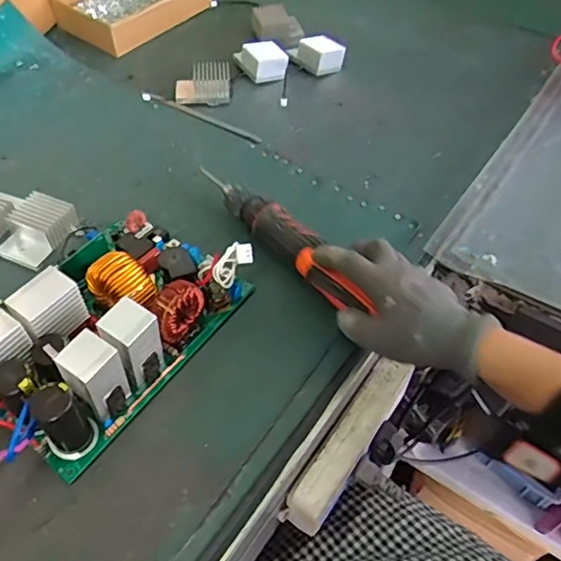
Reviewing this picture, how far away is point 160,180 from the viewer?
62.7 centimetres

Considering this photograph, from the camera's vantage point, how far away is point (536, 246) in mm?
571

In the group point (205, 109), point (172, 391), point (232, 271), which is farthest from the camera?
point (205, 109)

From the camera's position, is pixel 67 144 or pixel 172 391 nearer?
pixel 172 391

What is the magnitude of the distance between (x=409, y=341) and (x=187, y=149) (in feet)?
1.246

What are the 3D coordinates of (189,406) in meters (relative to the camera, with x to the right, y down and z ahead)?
(-0.073, 0.102, 0.441)

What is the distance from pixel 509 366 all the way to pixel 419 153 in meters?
0.330

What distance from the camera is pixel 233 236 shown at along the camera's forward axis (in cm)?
55.5

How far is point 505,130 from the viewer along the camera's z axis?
2.643ft

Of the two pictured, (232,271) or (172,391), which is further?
(232,271)

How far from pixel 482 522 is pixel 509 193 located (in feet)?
2.055

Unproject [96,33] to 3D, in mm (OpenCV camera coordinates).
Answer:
(-274, -368, 813)

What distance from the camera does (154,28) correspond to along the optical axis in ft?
2.739

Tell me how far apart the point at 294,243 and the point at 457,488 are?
0.537 m

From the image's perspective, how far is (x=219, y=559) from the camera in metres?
0.379

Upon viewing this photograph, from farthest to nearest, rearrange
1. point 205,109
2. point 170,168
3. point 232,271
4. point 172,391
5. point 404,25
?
point 404,25, point 205,109, point 170,168, point 232,271, point 172,391

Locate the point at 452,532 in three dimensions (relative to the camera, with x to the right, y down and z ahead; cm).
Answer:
(17.6, 25.7, 57.0)

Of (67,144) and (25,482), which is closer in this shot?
(25,482)

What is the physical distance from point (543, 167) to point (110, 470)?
24.16 inches

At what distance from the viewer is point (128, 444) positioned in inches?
16.43

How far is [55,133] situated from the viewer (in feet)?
2.225

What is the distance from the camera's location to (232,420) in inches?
17.22

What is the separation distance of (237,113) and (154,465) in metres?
0.459
